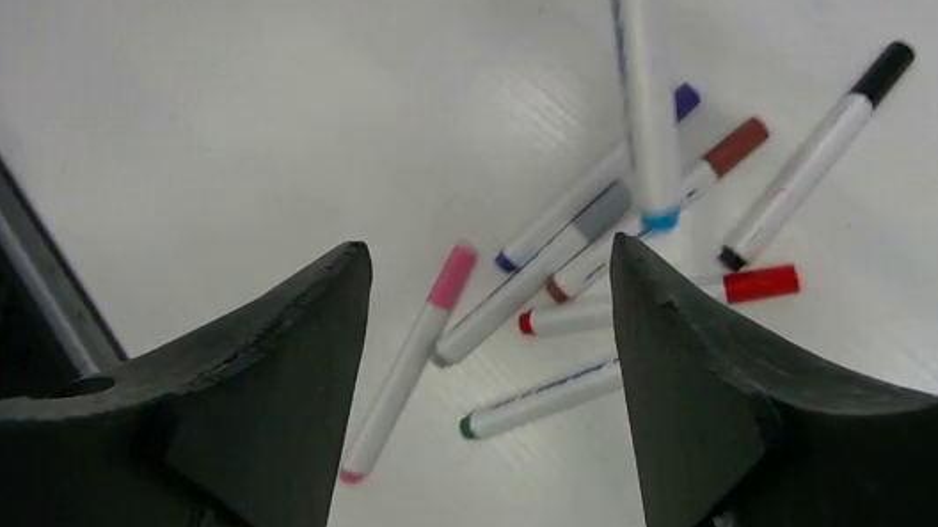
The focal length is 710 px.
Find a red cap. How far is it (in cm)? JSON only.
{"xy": [768, 283], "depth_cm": 29.1}
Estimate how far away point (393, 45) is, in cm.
38.3
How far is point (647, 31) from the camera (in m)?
0.167
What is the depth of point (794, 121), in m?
0.310
